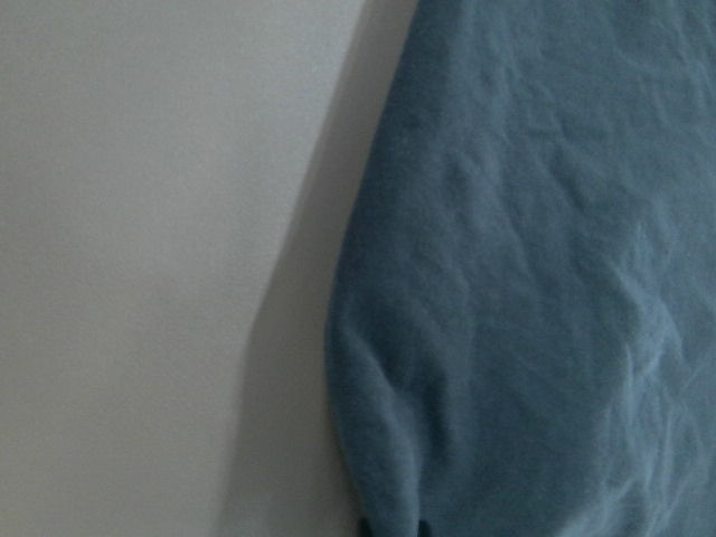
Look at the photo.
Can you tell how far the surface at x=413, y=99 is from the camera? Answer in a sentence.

Its depth is about 16.4 cm.

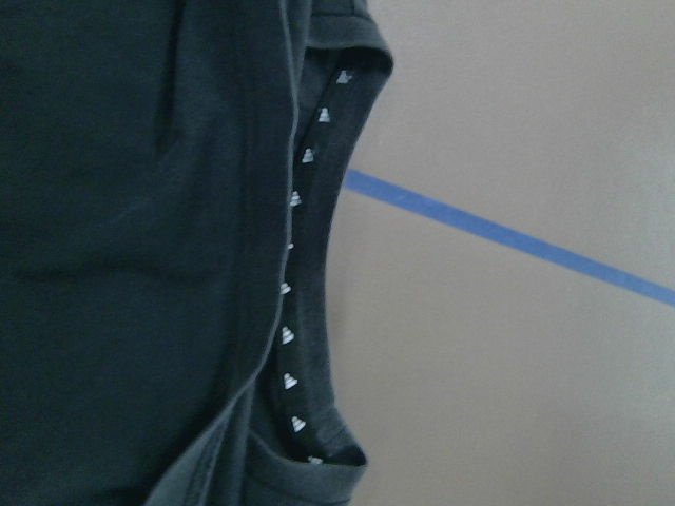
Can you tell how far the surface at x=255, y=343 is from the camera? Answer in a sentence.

Its depth is about 18.3 cm.

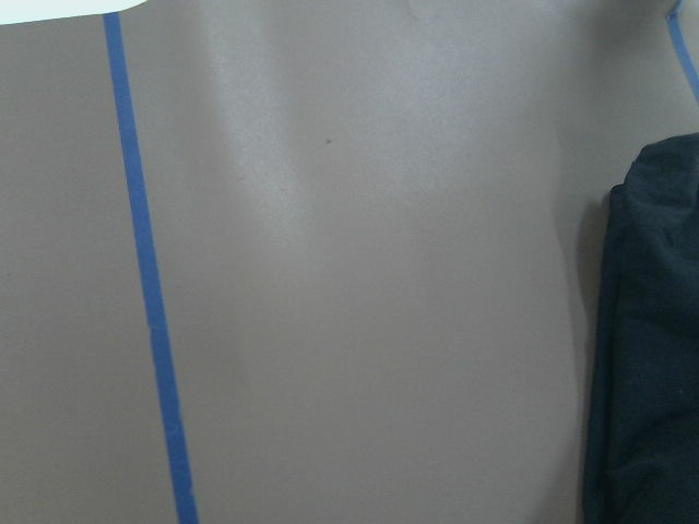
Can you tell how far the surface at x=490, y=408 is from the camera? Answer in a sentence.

Its depth is about 29.5 cm.

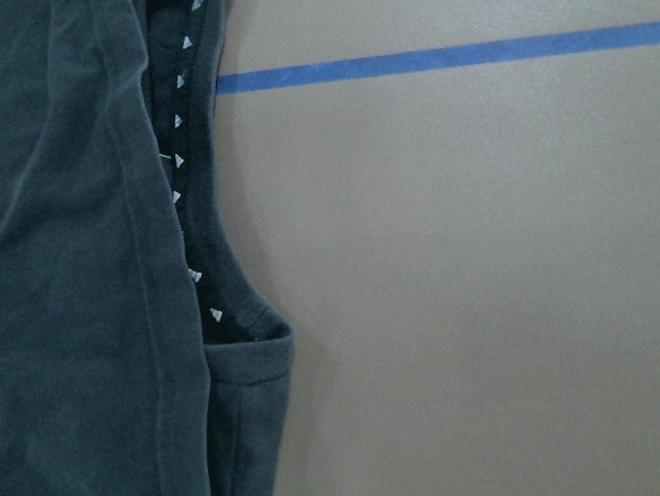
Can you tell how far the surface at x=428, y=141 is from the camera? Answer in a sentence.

Its depth is about 21.6 cm.

